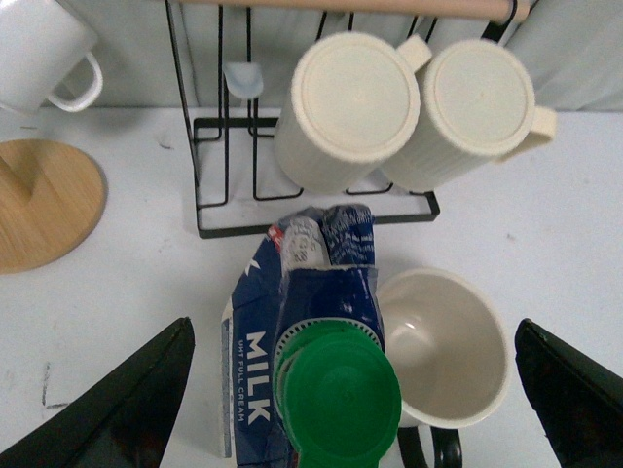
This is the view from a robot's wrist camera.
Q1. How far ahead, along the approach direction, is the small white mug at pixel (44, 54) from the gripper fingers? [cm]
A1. approx. 17.0 cm

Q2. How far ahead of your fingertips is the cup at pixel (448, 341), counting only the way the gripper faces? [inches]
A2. approx. 5.4 in

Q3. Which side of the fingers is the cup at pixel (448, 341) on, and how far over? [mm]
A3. 94 mm to the right

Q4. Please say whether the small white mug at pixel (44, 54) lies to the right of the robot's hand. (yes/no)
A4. no

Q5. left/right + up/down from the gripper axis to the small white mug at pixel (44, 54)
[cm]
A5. 16.3 cm to the left, 5.1 cm up

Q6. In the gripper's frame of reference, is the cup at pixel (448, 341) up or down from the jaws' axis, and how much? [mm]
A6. 143 mm down

